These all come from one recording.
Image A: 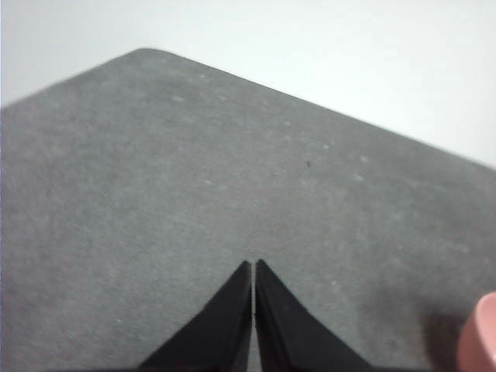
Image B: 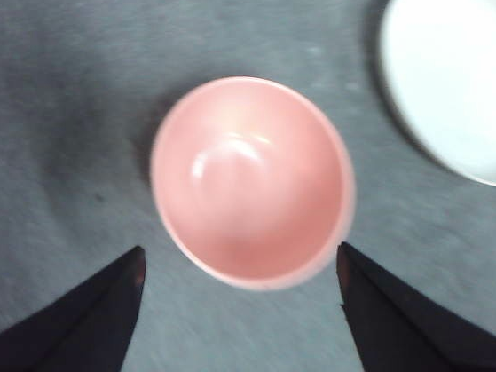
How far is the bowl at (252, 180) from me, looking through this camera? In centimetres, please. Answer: 28.5 cm.
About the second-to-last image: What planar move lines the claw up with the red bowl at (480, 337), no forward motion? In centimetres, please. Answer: Right 14.9 cm, then down 10.5 cm.
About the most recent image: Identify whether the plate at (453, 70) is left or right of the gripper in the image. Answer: Right.
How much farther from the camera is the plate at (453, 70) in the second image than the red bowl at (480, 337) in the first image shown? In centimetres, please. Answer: 14.2 cm.
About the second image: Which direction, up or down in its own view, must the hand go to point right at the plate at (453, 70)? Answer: Up.
